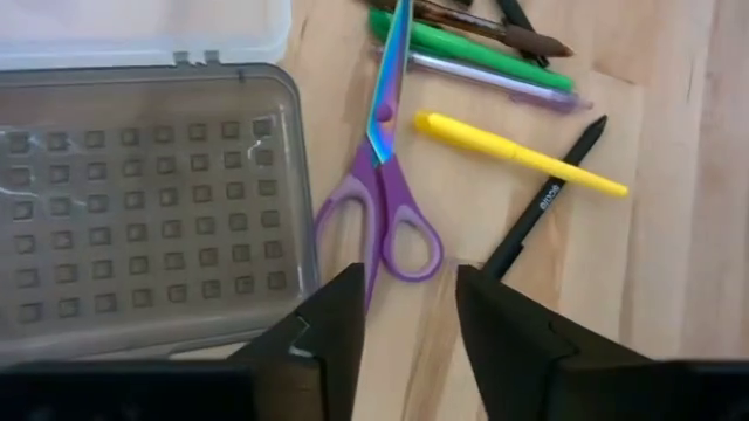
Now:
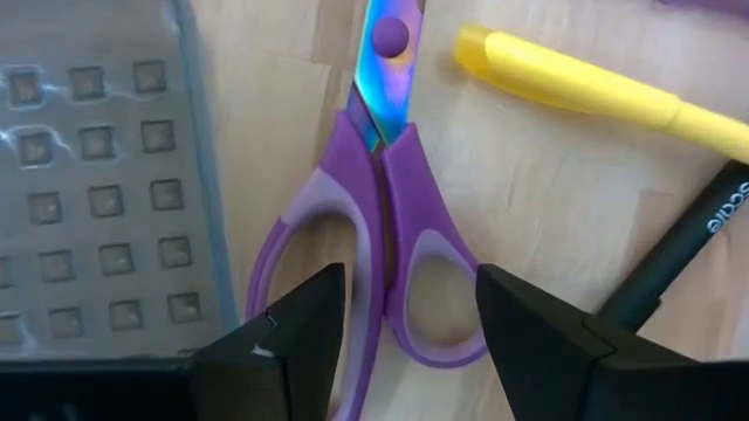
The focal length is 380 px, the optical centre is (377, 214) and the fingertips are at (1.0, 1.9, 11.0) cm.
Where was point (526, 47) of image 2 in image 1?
[448, 120]
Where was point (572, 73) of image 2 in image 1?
[469, 132]
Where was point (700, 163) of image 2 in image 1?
[536, 176]
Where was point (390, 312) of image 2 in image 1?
[384, 250]
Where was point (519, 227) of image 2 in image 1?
[450, 206]
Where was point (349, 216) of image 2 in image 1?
[363, 198]
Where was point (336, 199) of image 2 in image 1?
[357, 189]
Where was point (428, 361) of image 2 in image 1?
[405, 278]
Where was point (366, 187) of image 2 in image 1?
[372, 184]
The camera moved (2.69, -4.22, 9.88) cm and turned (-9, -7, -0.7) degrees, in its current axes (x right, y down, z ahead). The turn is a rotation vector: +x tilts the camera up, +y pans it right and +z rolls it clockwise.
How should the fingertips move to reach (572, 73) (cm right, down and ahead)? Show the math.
In image 1: (469, 132)
Lens distortion: small
Corrected for the turn = (469, 132) rotated by (9, 7, 0.7) degrees = (527, 64)
Parallax in x = 527 - 572 = -45 px
Pixels from centre = 527 - 377 = 150 px
Depth = (focal length * move right - pixels from centre * move ahead) / parallax = (380 * 2.69 - 150 * 9.88) / (-45) = (1022.2 - 1482) / (-45) = -459.8 / (-45) = 10.2 cm
Right of the camera = (x - centre x) * depth / focal length = (572 - 377) * 10.2 / 380 = 5.2 cm
Down from the camera = (y - centre y) * depth / focal length = (73 - 214) * 10.2 / 380 = -3.8 cm
From the fingertips = (right, down, depth) - fingertips = (5.2, -3.8, 10.2) - (1.0, 1.9, 11.0) = (4.2, -5.7, -0.8) cm
Between the fingers? no
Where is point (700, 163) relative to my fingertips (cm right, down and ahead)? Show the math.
In image 1: (536, 176)
Lens distortion: small
Corrected for the turn = (536, 176) rotated by (9, 7, 0.7) degrees = (601, 112)
Parallax in x = 601 - 700 = -99 px
Pixels from centre = 601 - 377 = 224 px
Depth = (focal length * move right - pixels from centre * move ahead) / parallax = (380 * 2.69 - 224 * 9.88) / (-99) = (1022.2 - 2213.12) / (-99) = -1190.92 / (-99) = 12.0 cm
Right of the camera = (x - centre x) * depth / focal length = (700 - 377) * 12.0 / 380 = 10.2 cm
Down from the camera = (y - centre y) * depth / focal length = (163 - 214) * 12.0 / 380 = -1.6 cm
From the fingertips = (right, down, depth) - fingertips = (10.2, -1.6, 12.0) - (1.0, 1.9, 11.0) = (9.2, -3.5, 1.0) cm
Between the fingers? no
